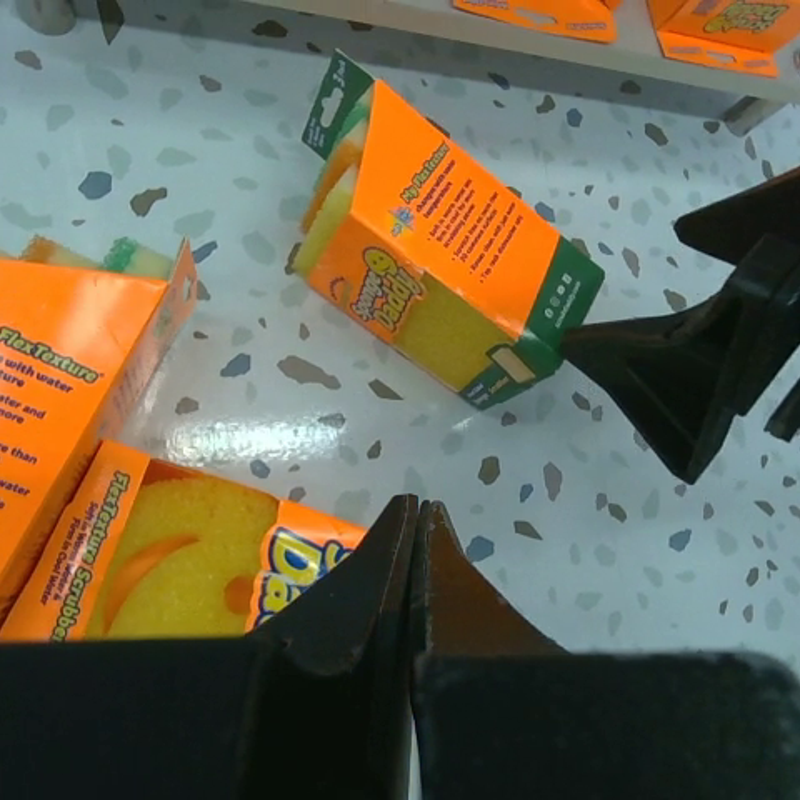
1. Which direction, left or right, should a viewer glance to move from the orange pack located at (34,357) over to the shelved sponge pack located at (430,254) in this picture?
1) left
2) right
2
2. Exchanging the shelved sponge pack located at (430,254) with the orange pack located at (34,357), does the shelved sponge pack located at (430,254) travel toward the image's left or right side?
1) right
2) left
2
